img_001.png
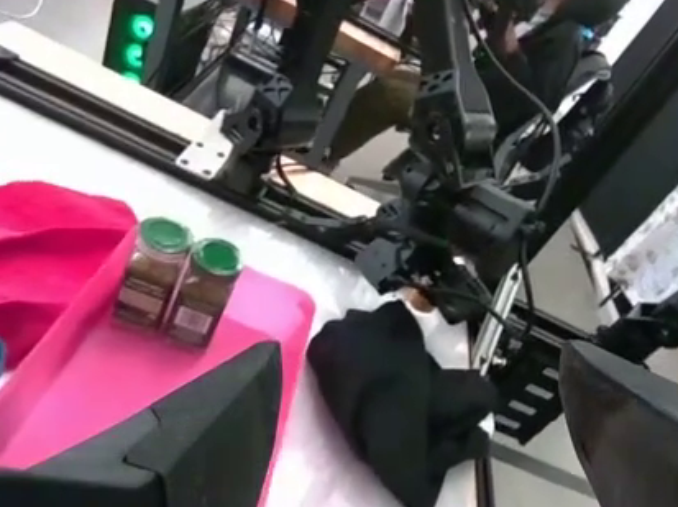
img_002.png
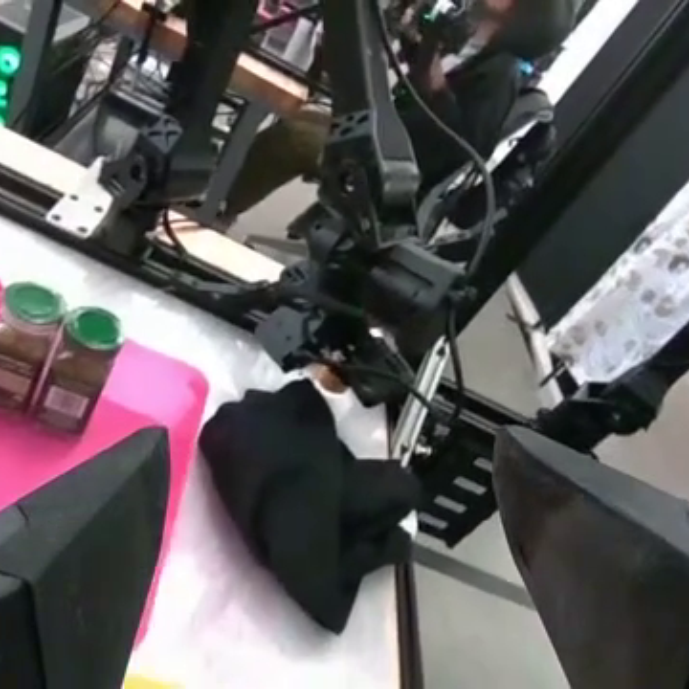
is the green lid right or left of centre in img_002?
Left.

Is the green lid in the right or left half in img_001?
Left.

